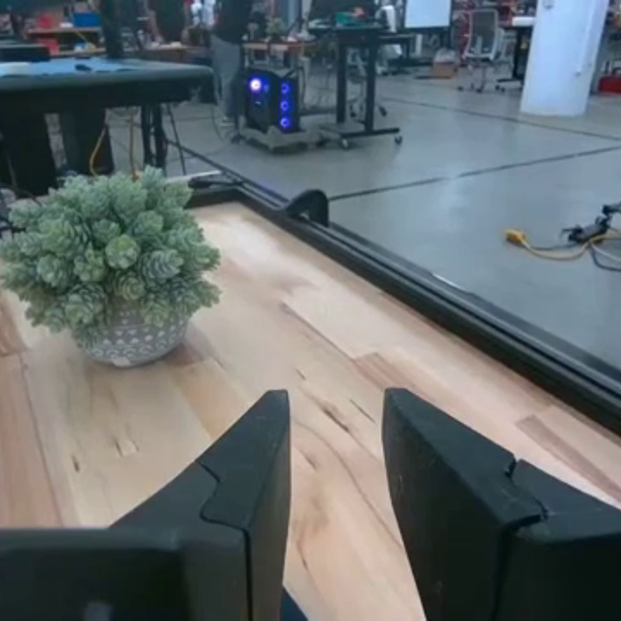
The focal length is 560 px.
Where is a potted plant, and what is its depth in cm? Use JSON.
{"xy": [106, 256], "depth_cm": 35.4}
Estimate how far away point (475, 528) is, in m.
0.07
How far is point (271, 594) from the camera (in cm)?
7.8
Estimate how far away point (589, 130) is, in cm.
496.4
